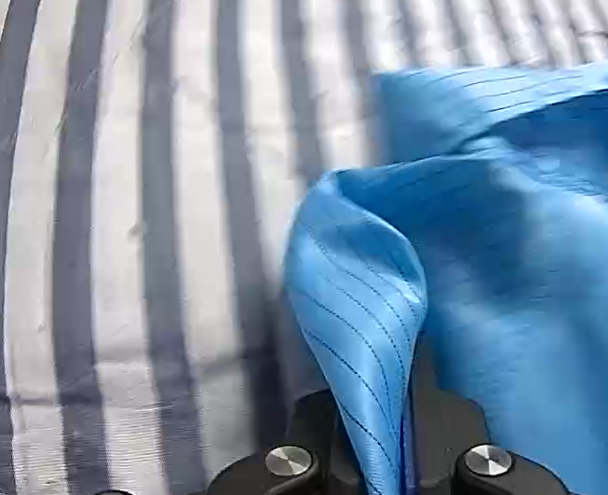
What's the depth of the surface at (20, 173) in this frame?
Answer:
roughly 13.0 cm
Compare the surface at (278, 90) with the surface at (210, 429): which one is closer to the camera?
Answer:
the surface at (210, 429)
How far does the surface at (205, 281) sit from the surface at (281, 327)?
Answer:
roughly 2.1 cm
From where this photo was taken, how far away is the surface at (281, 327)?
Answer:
roughly 13.4 cm
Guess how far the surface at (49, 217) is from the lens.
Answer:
roughly 12.8 cm
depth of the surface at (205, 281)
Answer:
roughly 13.3 cm
